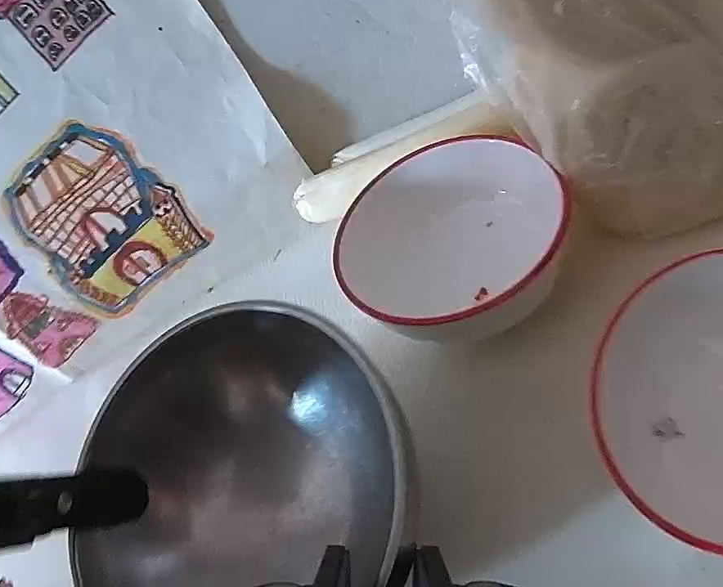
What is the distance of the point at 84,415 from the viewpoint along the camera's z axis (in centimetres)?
31.2

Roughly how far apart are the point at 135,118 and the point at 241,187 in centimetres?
6.2

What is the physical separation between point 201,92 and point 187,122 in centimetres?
1.5

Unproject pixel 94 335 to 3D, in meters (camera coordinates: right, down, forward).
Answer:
(-0.153, 0.019, 0.323)

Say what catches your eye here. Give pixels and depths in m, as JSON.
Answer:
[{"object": "pale stick", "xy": [397, 151], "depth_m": 0.270}, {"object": "white table", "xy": [535, 543], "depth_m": 0.169}]

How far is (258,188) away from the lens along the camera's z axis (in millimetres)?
287

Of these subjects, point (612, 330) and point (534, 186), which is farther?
point (534, 186)

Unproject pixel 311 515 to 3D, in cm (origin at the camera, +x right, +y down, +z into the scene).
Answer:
(-1.5, 6.3, 16.5)

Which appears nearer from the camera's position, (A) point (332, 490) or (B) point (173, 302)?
(A) point (332, 490)

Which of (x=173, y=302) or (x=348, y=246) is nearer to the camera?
(x=348, y=246)

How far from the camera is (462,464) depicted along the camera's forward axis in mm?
197

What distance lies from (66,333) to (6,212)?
86mm

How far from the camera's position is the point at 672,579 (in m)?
0.14

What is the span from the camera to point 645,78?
0.541ft

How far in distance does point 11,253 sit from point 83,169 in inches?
2.47

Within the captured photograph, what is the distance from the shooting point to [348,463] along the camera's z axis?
16.1cm

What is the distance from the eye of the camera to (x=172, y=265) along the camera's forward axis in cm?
30.3

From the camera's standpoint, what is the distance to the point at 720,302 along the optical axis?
0.534ft
